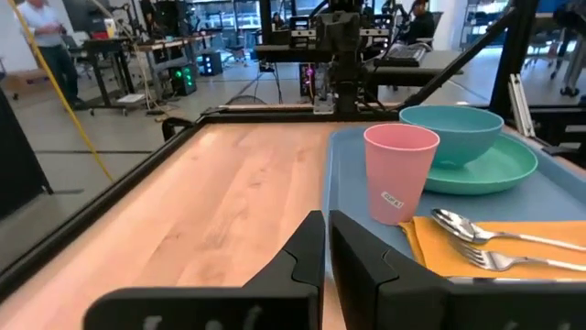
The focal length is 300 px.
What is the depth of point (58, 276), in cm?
31.3
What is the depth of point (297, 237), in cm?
8.2
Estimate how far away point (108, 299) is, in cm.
3.5
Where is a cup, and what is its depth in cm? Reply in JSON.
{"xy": [397, 172], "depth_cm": 32.5}
